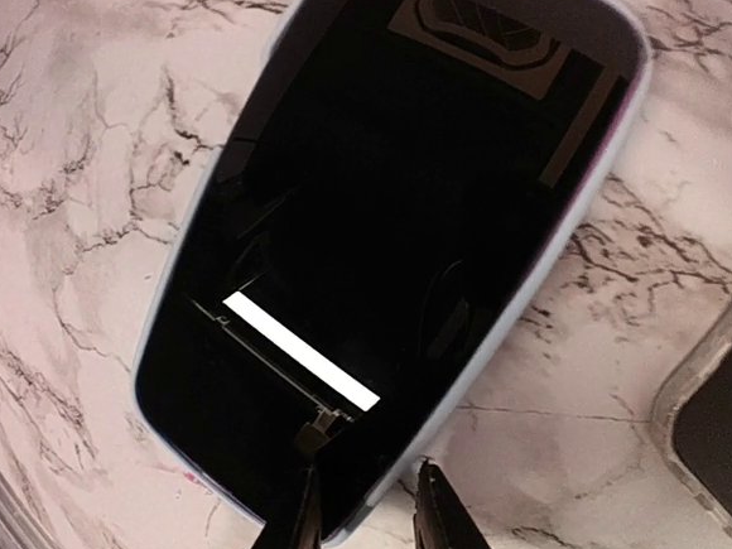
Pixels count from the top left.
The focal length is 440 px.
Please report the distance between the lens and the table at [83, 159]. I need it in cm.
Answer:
I'd say 12.6 cm.
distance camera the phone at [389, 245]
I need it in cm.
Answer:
About 8.3 cm.
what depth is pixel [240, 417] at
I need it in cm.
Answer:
About 9.9 cm.
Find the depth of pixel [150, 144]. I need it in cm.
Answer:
The depth is 11.5 cm.
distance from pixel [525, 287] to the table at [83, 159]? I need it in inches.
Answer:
I get 5.6 in.
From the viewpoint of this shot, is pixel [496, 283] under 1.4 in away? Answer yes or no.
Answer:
no
